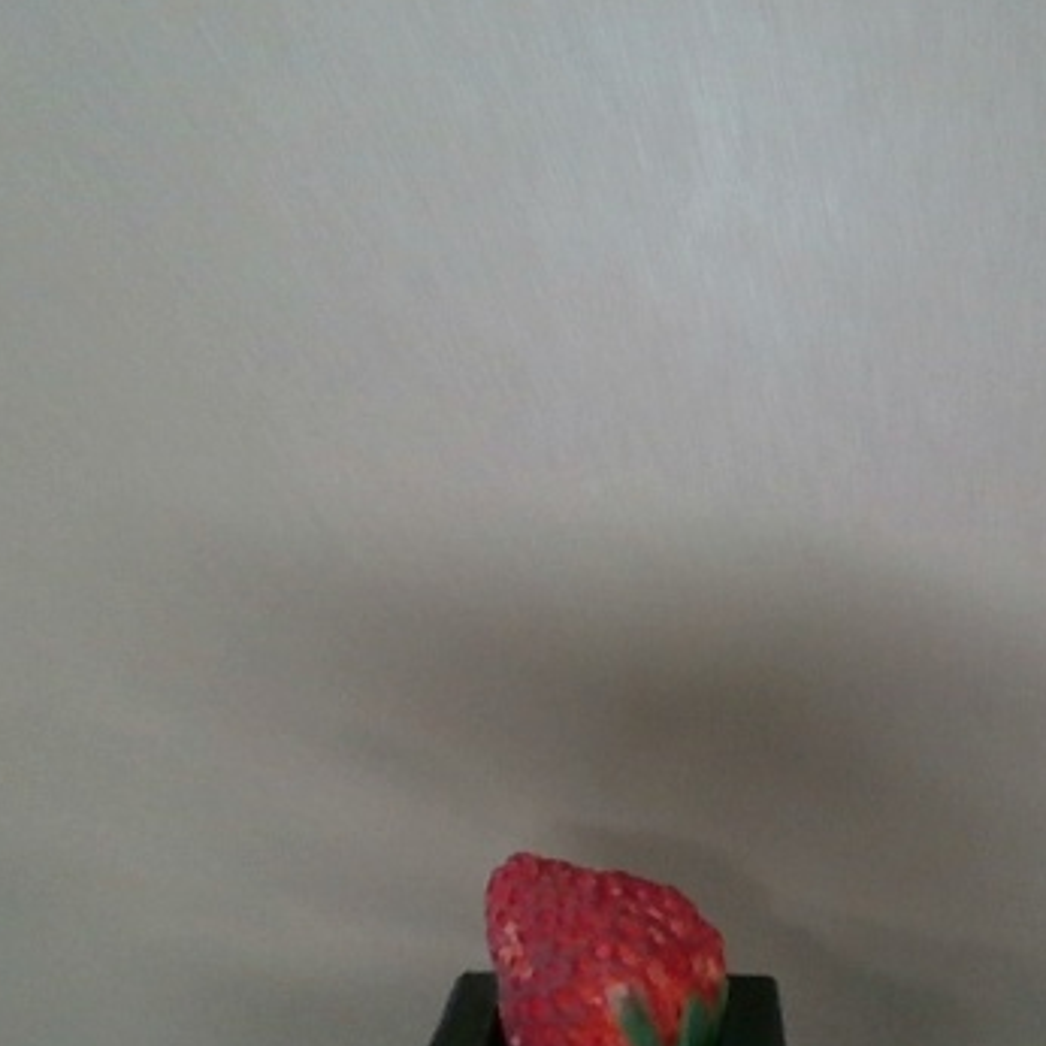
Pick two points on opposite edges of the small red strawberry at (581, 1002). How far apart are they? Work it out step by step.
Physical size ≈ 2.7 cm
Edge pixels: (500, 1002), (724, 1002)
Apparent size = 724 - 500 = 224 px
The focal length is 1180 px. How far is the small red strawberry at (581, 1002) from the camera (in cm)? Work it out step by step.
Distance from the camera = focal length · physical size / apparent size = 1180 · 2.7 / 224 = 14.2 cm
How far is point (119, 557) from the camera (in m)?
0.19
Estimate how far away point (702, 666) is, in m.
0.19
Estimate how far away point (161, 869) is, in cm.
19.8
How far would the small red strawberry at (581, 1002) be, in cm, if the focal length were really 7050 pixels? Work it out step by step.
Distance from the camera = focal length · physical size / apparent size = 7050 · 2.7 / 224 = 85.0 cm
